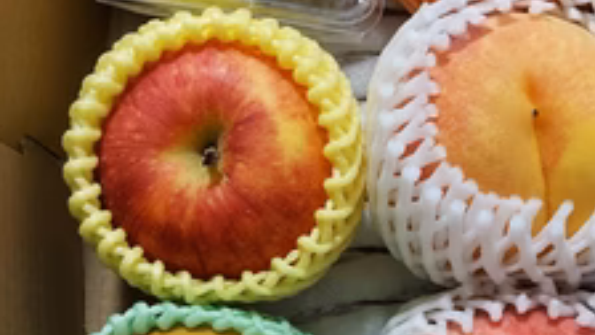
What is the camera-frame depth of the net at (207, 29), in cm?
28.2
